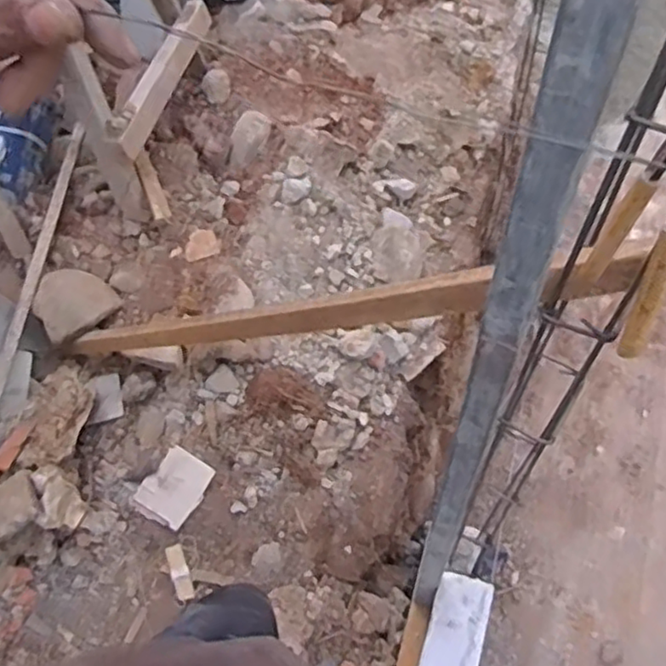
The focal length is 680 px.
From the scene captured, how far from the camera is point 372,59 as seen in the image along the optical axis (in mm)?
2036

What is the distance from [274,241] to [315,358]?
318 mm

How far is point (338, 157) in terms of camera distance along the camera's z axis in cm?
179.8

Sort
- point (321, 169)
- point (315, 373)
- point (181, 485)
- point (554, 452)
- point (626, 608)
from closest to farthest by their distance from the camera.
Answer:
1. point (181, 485)
2. point (315, 373)
3. point (321, 169)
4. point (626, 608)
5. point (554, 452)

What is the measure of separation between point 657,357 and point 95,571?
6.371ft

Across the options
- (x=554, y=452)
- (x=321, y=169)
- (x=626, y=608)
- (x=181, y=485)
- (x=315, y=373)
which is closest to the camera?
(x=181, y=485)

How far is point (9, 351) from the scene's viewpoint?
1.420 metres

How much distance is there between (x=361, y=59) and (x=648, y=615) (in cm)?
182.2

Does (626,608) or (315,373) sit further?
(626,608)

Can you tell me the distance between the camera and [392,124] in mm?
1910

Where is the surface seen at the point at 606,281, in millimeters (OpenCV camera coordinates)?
(239, -45, 591)

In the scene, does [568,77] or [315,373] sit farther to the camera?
[315,373]

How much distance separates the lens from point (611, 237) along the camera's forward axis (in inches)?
21.17

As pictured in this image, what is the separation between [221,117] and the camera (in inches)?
70.88

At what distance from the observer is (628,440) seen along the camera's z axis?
224.8 cm

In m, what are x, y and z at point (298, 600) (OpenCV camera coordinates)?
(-0.069, 0.539, 1.370)

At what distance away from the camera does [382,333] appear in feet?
5.290

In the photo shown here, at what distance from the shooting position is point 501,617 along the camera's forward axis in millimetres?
1971

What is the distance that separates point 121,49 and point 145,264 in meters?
1.388

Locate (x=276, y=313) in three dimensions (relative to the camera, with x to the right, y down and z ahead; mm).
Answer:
(-80, -28, 967)

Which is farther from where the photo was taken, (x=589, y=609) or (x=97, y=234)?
(x=589, y=609)

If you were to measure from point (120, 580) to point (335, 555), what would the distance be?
1.418 ft

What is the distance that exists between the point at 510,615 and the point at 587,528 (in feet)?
1.215
